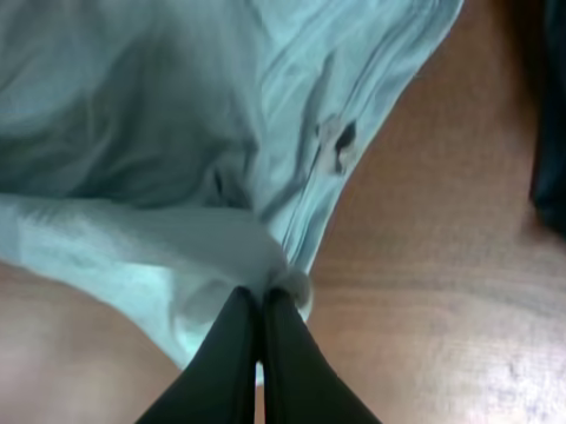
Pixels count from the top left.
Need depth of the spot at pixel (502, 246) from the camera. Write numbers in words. twenty-one centimetres
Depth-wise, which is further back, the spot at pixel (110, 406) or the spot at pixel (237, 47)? the spot at pixel (110, 406)
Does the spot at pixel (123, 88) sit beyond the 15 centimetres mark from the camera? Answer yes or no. yes
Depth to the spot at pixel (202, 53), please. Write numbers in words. twenty-one centimetres
